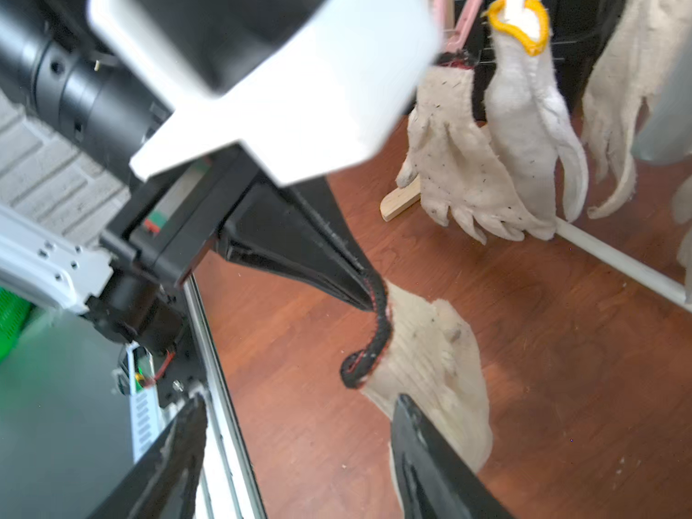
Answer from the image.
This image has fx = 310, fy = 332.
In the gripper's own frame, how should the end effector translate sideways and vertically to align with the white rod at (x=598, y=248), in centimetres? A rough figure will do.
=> Move 28 cm right and 5 cm down.
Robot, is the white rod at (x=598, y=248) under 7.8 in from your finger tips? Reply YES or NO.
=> NO.
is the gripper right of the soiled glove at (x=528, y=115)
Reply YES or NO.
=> NO.
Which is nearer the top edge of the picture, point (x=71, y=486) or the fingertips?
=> The fingertips are closer to the top edge than point (x=71, y=486).
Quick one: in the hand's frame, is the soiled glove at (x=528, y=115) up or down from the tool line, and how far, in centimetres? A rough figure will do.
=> Move 6 cm up.
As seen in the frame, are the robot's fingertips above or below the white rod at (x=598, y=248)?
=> In the frame, the robot's fingertips are below the white rod at (x=598, y=248).
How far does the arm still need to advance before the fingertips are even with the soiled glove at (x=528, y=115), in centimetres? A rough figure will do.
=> Around 20 cm to go.
